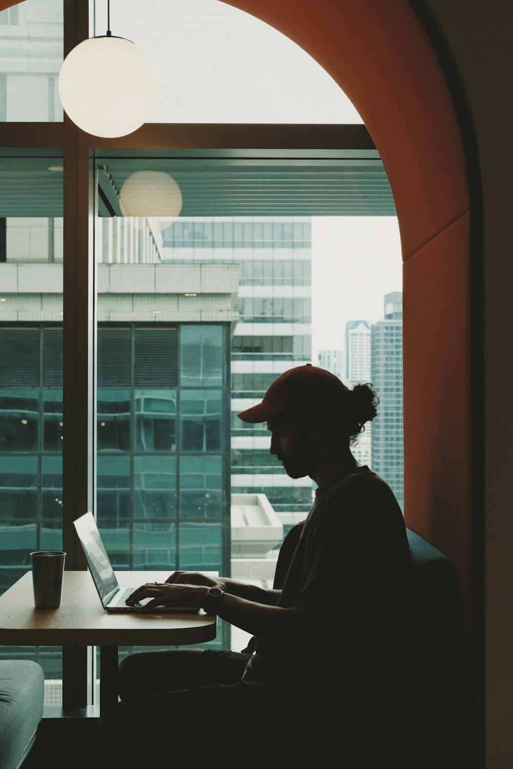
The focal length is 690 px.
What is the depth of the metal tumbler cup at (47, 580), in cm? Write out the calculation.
Edges: (47, 550), (47, 609)
True size ≈ 17.3 cm
Size in the image = 609 - 550 = 59 px
Depth = focal length * true size / size in the image = 690 * 17.3 / 59 = 202.3 cm
